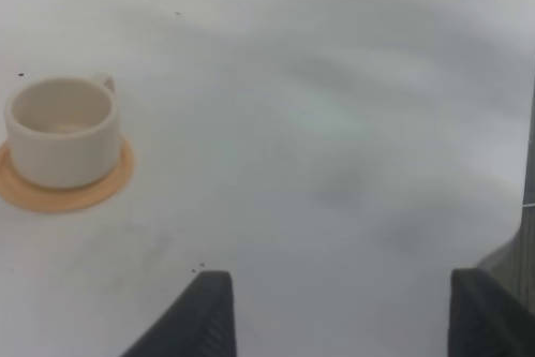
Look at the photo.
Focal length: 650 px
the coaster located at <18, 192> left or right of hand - left
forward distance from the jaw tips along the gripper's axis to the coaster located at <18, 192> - 190 millimetres
